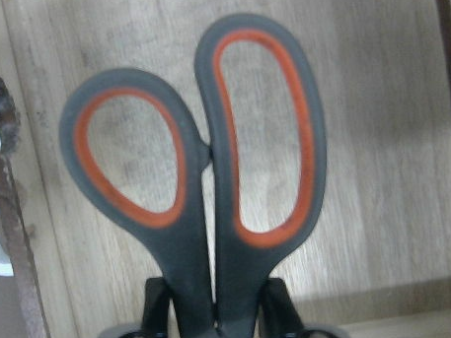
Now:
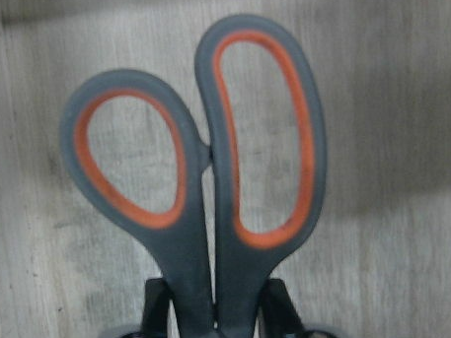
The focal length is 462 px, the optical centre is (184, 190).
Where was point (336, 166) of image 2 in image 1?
[317, 20]
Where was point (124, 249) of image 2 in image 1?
[152, 117]
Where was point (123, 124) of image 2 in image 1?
[139, 12]
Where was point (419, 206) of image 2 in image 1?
[391, 43]
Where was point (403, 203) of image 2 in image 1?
[377, 43]
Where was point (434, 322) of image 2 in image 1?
[417, 141]
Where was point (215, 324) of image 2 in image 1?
moved
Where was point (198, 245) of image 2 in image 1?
moved
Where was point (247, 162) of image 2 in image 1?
hidden
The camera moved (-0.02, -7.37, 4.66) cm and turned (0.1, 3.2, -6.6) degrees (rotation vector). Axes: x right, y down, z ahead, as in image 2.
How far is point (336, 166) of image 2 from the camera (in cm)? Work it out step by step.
Same point in image 1: (317, 20)
Lens distortion: small
Without the rotation = (317, 20) rotated by (-0.1, -3.2, 6.6) degrees = (308, 38)
Disparity in y = 38 − 166 = -128 px
Pixels from centre = 38 − 190 = -152 px
Depth = (focal length × move down − pixels from centre × move ahead) ÷ disparity = (462 × (-7.37) − (-152) × 4.66) ÷ (-128) = (-3404.94 − (-708.32)) ÷ (-128) = -2696.62 ÷ (-128) = 21.1 cm
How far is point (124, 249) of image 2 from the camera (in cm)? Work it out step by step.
Same point in image 1: (152, 117)
Lens distortion: small
Without the rotation = (152, 117) rotated by (-0.1, -3.2, 6.6) degrees = (135, 113)
Disparity in y = 113 − 249 = -136 px
Pixels from centre = 113 − 190 = -77 px
Depth = (focal length × move down − pixels from centre × move ahead) ÷ disparity = (462 × (-7.37) − (-77) × 4.66) ÷ (-136) = (-3404.94 − (-358.82)) ÷ (-136) = -3046.12 ÷ (-136) = 22.4 cm
